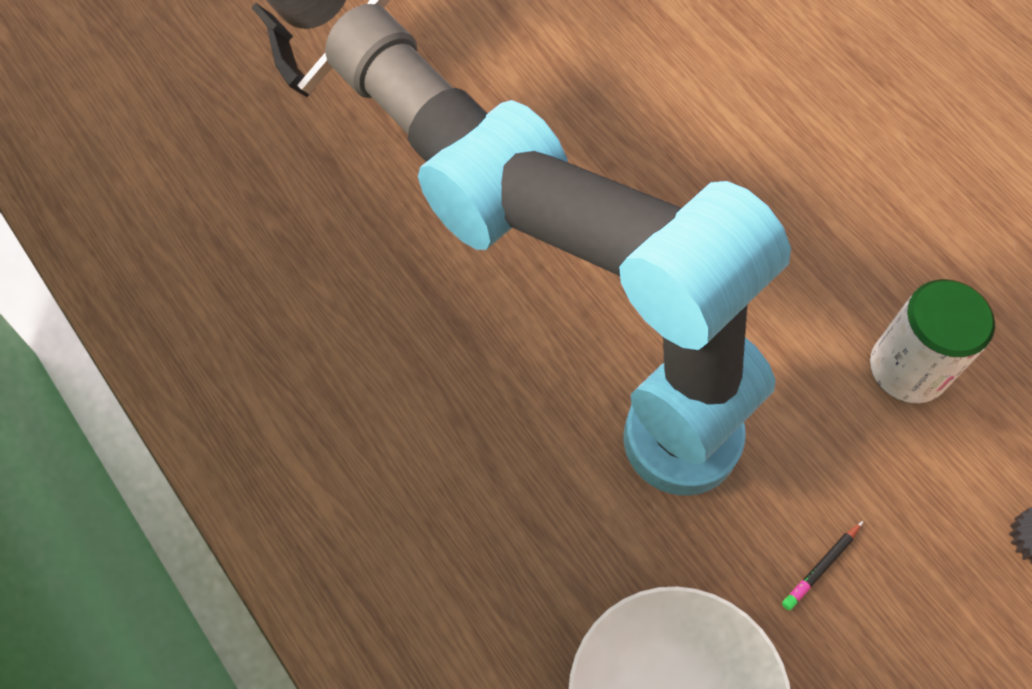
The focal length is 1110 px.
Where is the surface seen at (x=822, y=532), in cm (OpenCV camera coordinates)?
(26.7, 16.3, 96.4)

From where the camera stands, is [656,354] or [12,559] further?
[656,354]

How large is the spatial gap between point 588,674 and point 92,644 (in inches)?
14.98

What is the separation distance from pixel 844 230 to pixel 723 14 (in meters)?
0.291

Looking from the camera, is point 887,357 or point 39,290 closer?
point 887,357

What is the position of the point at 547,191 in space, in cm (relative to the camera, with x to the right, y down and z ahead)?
(2.2, -11.0, 79.4)

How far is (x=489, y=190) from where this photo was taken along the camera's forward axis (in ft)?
2.658

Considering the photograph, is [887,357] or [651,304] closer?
[651,304]

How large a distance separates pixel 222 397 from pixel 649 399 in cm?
39.6

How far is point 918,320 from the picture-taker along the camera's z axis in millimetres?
931

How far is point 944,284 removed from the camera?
94.7cm

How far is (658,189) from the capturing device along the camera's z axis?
1112 millimetres

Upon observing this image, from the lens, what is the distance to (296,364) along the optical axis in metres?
1.021

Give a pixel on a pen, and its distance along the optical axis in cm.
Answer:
[820, 568], 94.1 cm

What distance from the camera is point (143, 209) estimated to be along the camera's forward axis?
1088 mm

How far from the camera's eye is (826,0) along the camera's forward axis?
4.013 feet

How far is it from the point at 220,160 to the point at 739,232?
1.973 feet

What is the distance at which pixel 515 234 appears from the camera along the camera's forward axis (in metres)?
1.086
